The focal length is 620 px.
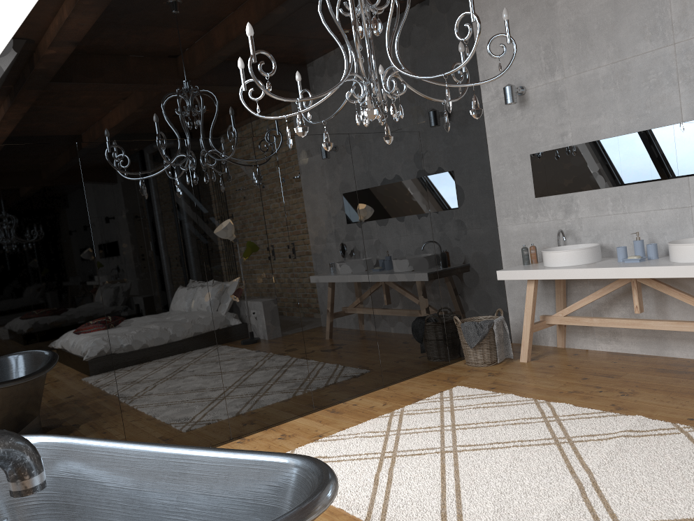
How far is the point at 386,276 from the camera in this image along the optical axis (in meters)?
4.93

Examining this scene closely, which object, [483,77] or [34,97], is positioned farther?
[483,77]

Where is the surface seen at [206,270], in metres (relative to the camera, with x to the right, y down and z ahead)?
(-0.91, 0.06, 4.03)

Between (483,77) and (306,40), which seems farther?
(483,77)

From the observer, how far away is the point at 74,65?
3.60 metres

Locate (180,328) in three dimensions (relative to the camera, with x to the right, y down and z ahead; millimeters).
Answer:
(-1052, 429, 3921)

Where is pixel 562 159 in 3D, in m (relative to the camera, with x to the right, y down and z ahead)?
(1.77, -0.83, 5.10)

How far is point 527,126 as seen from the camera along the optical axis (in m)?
5.32

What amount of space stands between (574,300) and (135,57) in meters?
3.84

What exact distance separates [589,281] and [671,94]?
1.54 meters

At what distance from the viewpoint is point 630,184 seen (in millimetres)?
4667

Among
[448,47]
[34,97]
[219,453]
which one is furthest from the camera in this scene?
[448,47]

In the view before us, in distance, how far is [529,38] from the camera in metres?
5.19

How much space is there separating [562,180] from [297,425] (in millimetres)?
2912

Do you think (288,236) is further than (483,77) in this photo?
No

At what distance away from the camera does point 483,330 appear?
496cm

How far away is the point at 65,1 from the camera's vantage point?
358cm

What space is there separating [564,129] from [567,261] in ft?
3.73

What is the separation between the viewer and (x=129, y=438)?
3.71 m

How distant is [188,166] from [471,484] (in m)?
2.55

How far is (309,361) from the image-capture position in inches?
176

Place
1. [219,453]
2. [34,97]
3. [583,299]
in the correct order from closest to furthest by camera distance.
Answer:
[219,453], [34,97], [583,299]

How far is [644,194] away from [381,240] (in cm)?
199
